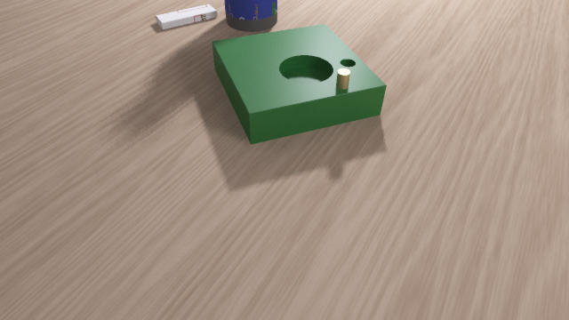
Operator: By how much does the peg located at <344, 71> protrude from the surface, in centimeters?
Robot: 1.4 centimetres
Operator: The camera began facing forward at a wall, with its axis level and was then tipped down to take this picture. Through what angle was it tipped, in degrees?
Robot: 43 deg
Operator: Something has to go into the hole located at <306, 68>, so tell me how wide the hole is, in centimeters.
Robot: 5.0 centimetres
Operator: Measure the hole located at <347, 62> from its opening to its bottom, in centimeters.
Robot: 0.7 centimetres
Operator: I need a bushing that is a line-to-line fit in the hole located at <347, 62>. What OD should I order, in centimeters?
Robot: 1.5 centimetres
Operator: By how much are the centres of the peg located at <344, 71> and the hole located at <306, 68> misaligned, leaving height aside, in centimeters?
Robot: 4.1 centimetres
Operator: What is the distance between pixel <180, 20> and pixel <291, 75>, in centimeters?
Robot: 19.6 centimetres
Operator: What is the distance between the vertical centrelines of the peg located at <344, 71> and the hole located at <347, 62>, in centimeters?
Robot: 4.1 centimetres
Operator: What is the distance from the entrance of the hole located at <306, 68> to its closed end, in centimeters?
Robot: 1.3 centimetres
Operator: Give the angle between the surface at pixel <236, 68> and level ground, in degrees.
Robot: 0 deg
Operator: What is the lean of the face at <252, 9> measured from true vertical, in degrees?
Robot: 0 deg
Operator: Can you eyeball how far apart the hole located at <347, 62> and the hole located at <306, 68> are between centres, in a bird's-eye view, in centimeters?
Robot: 4.1 centimetres
